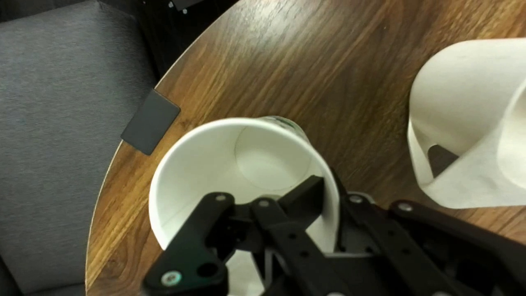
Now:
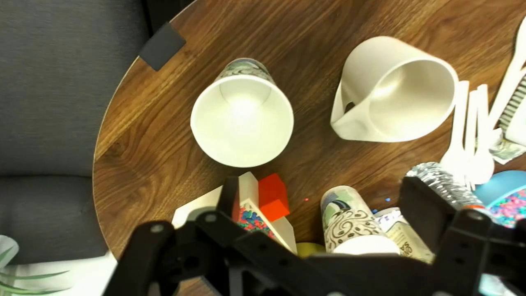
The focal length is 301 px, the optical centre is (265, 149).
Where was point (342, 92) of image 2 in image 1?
[416, 133]
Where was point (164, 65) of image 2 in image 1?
[157, 145]
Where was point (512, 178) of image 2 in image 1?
out of view
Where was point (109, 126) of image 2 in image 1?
[99, 240]
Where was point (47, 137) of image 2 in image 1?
[73, 243]
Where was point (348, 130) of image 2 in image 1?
[455, 193]
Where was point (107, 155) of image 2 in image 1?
[102, 278]
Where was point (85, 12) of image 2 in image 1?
[100, 109]
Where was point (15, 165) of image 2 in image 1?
[43, 280]
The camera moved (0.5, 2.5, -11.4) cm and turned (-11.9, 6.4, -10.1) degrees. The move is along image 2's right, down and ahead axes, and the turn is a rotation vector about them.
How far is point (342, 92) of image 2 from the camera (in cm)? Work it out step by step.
Same point in image 1: (416, 133)
Lens distortion: small
Without the rotation = (416, 133) rotated by (11.9, -6.4, 10.1) degrees = (385, 95)
Disparity in x = 385 - 342 = 43 px
Pixels from centre = 385 - 265 = 120 px
Depth = (focal length * move right - pixels from centre * move ahead) / disparity = (301 * 0.5 - 120 * (-11.4)) / 43 = (150.5 - (-1368)) / 43 = 1518.5 / 43 = 35.3 cm
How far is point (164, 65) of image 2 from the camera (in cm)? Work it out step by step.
Same point in image 1: (157, 145)
Lens distortion: small
Without the rotation = (157, 145) rotated by (11.9, -6.4, 10.1) degrees = (121, 56)
Disparity in x = 121 - 164 = -43 px
Pixels from centre = 121 - 265 = -144 px
Depth = (focal length * move right - pixels from centre * move ahead) / disparity = (301 * 0.5 - (-144) * (-11.4)) / (-43) = (150.5 - 1641.6) / (-43) = -1491.1 / (-43) = 34.7 cm
